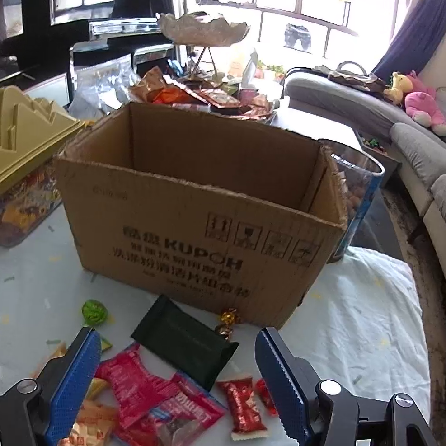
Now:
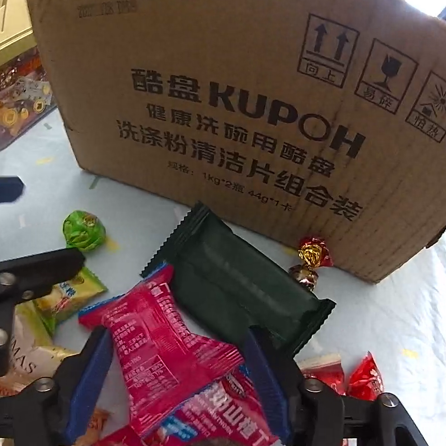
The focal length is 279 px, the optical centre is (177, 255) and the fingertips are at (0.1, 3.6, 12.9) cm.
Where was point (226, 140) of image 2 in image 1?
[174, 263]
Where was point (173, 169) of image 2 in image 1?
[146, 274]
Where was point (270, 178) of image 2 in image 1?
[199, 280]
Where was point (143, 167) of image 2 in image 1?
[128, 272]
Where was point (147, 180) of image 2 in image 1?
[130, 278]
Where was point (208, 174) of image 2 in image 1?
[166, 278]
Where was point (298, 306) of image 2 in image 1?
[219, 346]
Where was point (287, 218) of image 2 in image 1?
[212, 299]
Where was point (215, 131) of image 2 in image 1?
[168, 258]
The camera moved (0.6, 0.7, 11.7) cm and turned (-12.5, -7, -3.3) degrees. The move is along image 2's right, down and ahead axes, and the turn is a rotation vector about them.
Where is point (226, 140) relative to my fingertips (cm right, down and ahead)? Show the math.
In image 1: (174, 263)
Lens distortion: too large to triangulate
Estimated depth ≈ 11.6 cm
Right of the camera ≈ 2.2 cm
Down from the camera ≈ -5.1 cm
From the fingertips = (right, down, depth) − fingertips = (2.2, -5.1, 11.6) − (0.1, 3.6, 12.9) = (2.1, -8.7, -1.3) cm
Between the fingers? no
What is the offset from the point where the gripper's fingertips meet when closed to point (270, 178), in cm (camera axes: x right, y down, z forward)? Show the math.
In image 1: (199, 280)
Lens distortion: too large to triangulate
Estimated depth ≈ 12.2 cm
Right of the camera ≈ 4.3 cm
Down from the camera ≈ -3.6 cm
From the fingertips = (right, down, depth) − fingertips = (4.3, -3.6, 12.2) − (0.1, 3.6, 12.9) = (4.2, -7.2, -0.7) cm
Between the fingers? no
